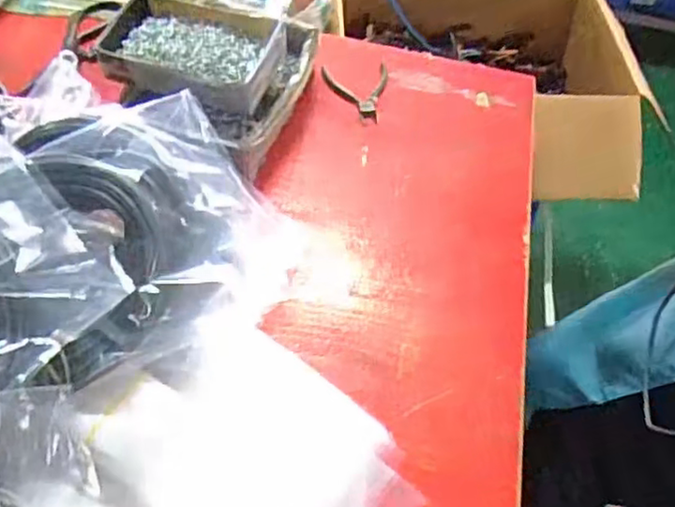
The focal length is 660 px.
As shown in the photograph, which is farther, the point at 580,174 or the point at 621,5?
the point at 621,5

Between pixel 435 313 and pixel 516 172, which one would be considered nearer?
pixel 435 313

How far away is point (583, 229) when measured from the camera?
1.817 meters

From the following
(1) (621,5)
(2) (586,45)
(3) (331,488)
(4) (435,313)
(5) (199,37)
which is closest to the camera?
(3) (331,488)

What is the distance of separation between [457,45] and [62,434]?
3.645 ft

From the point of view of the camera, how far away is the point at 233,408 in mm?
657

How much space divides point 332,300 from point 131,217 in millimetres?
240

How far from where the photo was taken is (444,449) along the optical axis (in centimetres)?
65.2

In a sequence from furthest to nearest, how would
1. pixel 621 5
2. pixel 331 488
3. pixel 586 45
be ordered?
pixel 621 5 → pixel 586 45 → pixel 331 488

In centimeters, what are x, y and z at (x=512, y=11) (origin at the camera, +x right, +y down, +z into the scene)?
(35.2, -48.6, 133.4)

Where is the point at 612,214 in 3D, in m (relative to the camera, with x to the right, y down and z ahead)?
(0.755, -0.107, 1.818)

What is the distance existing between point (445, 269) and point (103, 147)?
1.318 ft

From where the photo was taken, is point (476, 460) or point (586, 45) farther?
point (586, 45)

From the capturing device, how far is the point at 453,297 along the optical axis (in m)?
0.761

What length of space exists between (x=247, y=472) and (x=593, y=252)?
138.4 centimetres

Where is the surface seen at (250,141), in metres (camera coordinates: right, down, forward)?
(-0.103, -0.133, 0.785)

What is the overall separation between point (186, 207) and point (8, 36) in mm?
534

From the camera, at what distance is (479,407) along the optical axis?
676 millimetres

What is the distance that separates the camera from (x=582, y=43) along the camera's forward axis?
129.0 centimetres

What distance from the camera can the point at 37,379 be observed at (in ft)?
1.858

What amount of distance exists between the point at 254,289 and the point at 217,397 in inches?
4.93

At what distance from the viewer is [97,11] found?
0.973m

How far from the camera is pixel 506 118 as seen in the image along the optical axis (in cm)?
92.7
